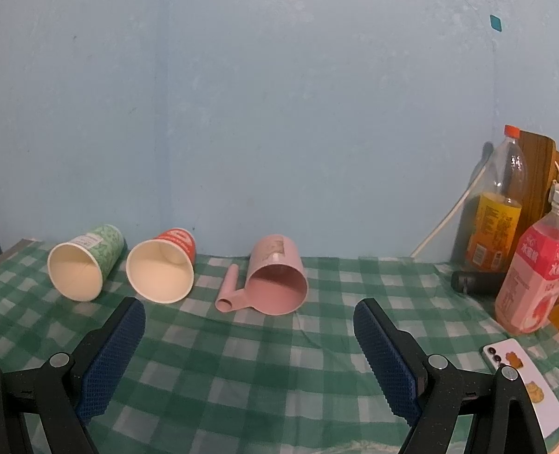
Checking: how far is the orange drink bottle at [493, 212] from my camera right now?
A) 4.8 centimeters
B) 18.7 centimeters
C) 36.9 centimeters
D) 9.5 centimeters
Answer:
C
Depth of the pink plastic mug at [275, 279] from the viewer?
A) 23.9 centimeters
B) 37.8 centimeters
Answer:
B
What's the camera's distance to the spot at pixel [337, 368]?
A) 14.7 centimeters
B) 26.1 centimeters
C) 8.3 centimeters
D) 4.7 centimeters
Answer:
B
Checking: how far is the red paper cup at [163, 264] from my camera right now?
A) 36.5 centimeters
B) 84.4 centimeters
C) 24.0 centimeters
D) 55.5 centimeters
Answer:
A
Of the spot at pixel [157, 3] and the dark cylinder at [477, 282], is the latter farther from the camera?
A) Yes
B) No
Answer:
A
depth check: the spot at pixel [84, 192] vs the spot at pixel [290, 16], which is farther
A) the spot at pixel [84, 192]
B) the spot at pixel [290, 16]
Answer:
A
Say the depth of the spot at pixel [374, 145].
A) 90.9 centimeters
B) 39.8 centimeters
C) 60.2 centimeters
Answer:
B
Find the distance between the orange drink bottle at [493, 212] and the pink plastic mug at [275, 279].
A) 36.6 centimeters
B) 17.3 centimeters
C) 8.2 centimeters
D) 3.9 centimeters
Answer:
A
